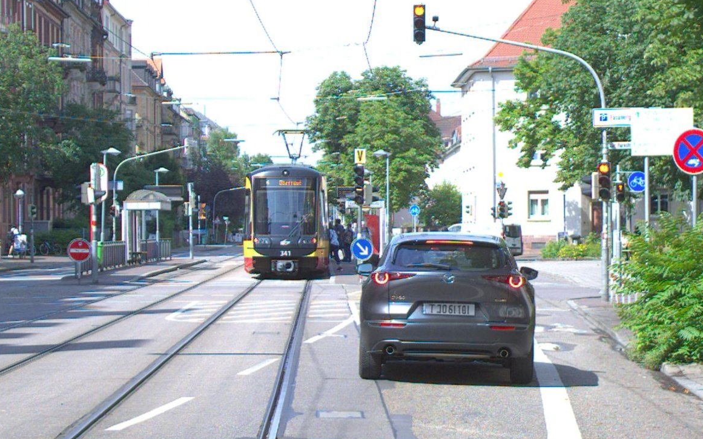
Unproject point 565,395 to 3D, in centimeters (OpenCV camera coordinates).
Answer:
(207, 170, 2009)

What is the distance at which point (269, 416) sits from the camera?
673 inches

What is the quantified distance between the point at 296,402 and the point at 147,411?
179 cm

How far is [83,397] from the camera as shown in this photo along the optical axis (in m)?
18.9

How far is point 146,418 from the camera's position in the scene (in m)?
17.0

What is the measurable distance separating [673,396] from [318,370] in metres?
4.21

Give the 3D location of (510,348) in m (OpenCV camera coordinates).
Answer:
(1.57, 1.26, 20.46)

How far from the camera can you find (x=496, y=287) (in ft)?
67.1

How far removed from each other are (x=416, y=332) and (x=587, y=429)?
3951 mm

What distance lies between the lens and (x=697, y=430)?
17004 mm

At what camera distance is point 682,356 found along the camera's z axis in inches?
968

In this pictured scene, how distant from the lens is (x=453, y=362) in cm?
2168

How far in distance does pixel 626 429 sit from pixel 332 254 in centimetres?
4562

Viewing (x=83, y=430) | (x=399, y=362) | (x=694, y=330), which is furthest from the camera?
(x=694, y=330)

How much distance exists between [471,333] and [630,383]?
8.95 ft

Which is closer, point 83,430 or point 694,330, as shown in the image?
point 83,430

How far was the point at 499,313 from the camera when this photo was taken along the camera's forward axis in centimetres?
2050

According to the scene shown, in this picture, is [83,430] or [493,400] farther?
[493,400]

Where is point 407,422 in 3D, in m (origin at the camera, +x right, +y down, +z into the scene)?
(0.45, 1.63, 16.76)

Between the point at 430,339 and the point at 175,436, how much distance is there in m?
5.59

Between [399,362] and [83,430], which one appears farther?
[399,362]

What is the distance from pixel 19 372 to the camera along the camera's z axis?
22.4 m

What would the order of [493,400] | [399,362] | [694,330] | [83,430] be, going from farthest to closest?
[694,330], [399,362], [493,400], [83,430]
